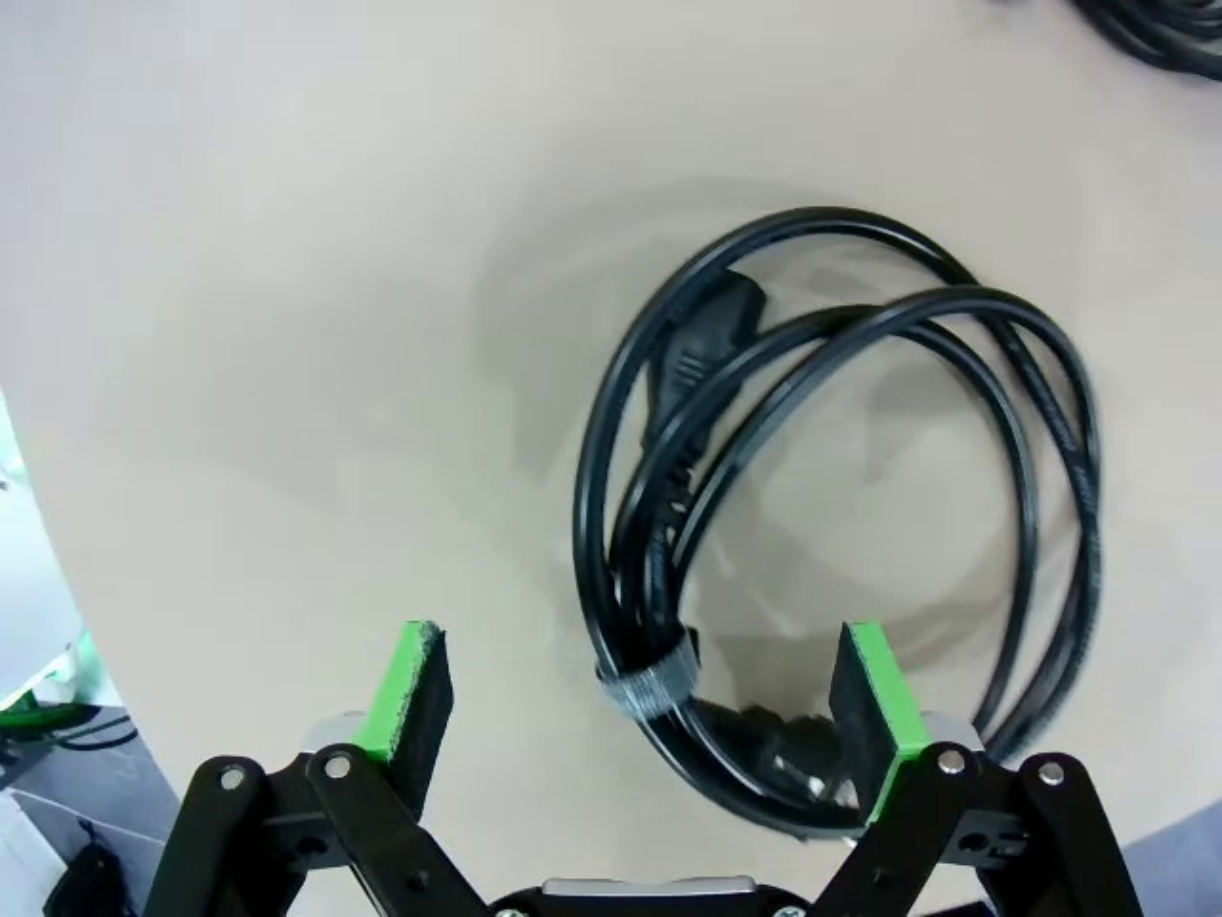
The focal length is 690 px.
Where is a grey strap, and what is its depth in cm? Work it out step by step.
Location: (652, 692)
Edge pixels: (613, 701), (698, 662)
Apparent size = sqrt((698 - 613)^2 + (701 - 662)^2) = 94 px
Actual size ≈ 2.0 cm
Depth = focal length * actual size / apparent size = 690 * 2.0 / 94 = 14.7 cm
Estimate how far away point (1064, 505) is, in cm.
17.9
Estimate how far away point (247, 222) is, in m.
0.16
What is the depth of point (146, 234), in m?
0.16
